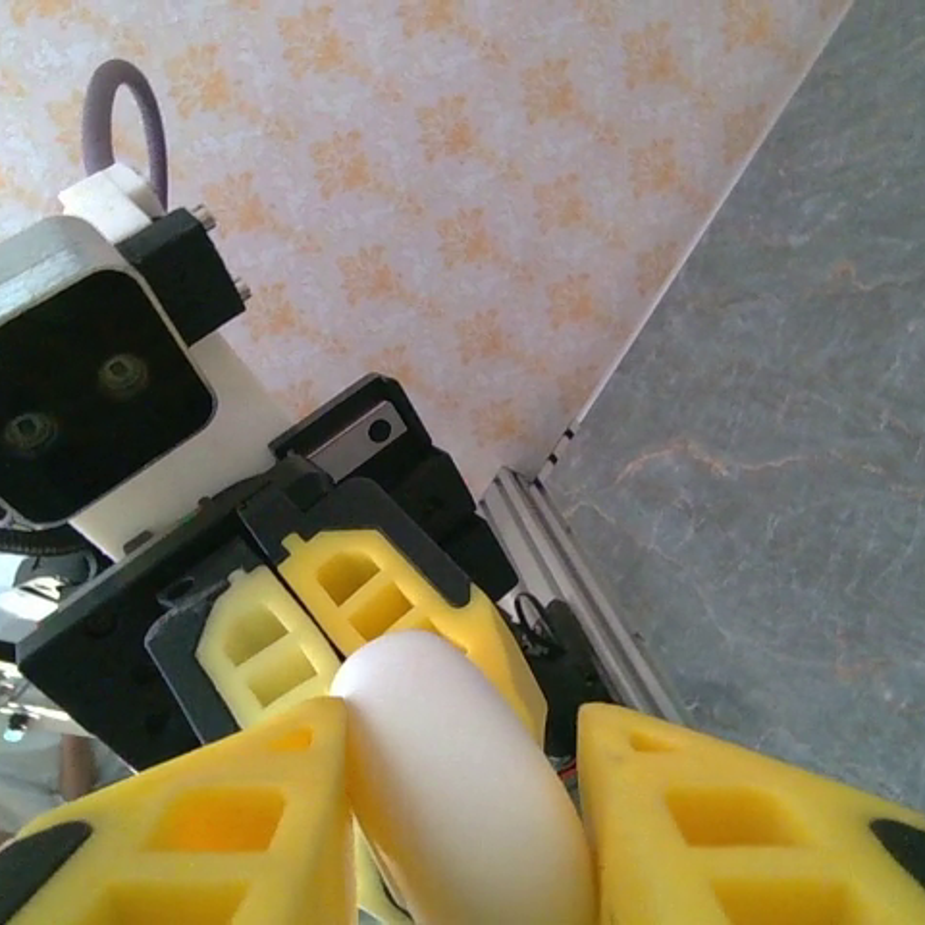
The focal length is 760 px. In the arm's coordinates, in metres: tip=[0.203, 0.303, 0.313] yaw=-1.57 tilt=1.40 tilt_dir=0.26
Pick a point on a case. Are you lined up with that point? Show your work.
Case: pixel (469, 791)
Where the gripper would land if it went straight down: (479, 739)
Gap right in the picture ≈ 0.008 m
Gap up in the picture ≈ -0.011 m
Picture right, in the arm's axes = (cos(yaw), sin(yaw)) = (cos(-1.57), sin(-1.57)) = (0.001, -1.000)
Picture up, in the arm's axes = (-sin(yaw), cos(yaw)) = (1.000, 0.001)
Move = gap right × picture right + gap up × picture up = 0.008 × (0.001, -1.000) + (-0.011) × (1.000, 0.001) = (-0.011, -0.008) m
Goal = tip + move = (0.203, 0.303) + (-0.011, -0.008) = (0.192, 0.295) m
Distance to move = √((-0.011)² + (-0.008)²) = 0.014 m
Lined up (within 0.02 m)? 0.014 < 0.02, so yes
